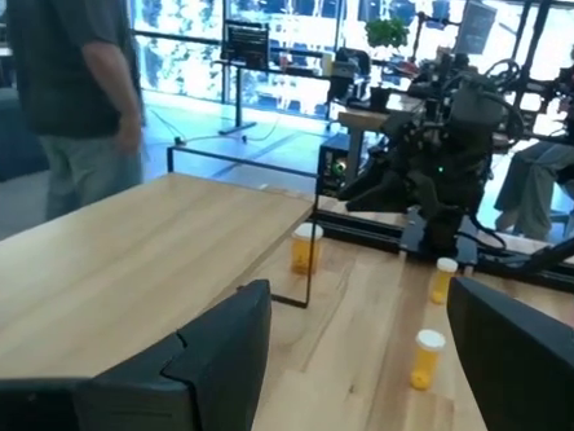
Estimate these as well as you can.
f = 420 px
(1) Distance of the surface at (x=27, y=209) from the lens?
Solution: The surface at (x=27, y=209) sits about 2.647 m away.
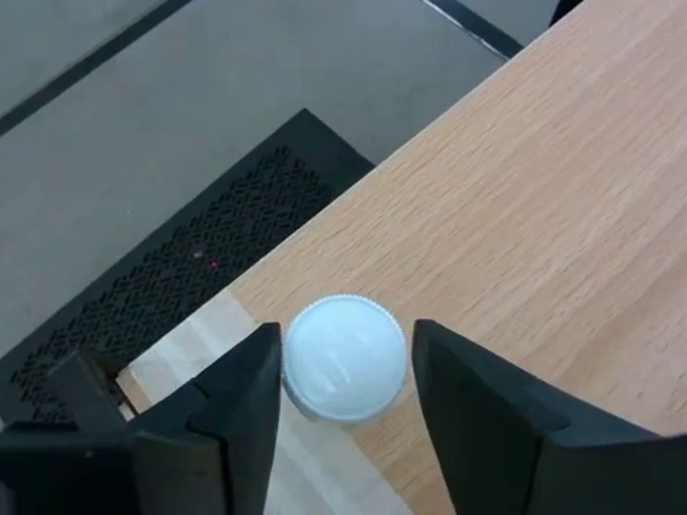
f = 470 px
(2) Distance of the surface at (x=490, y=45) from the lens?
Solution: The surface at (x=490, y=45) sits about 1.347 m away.
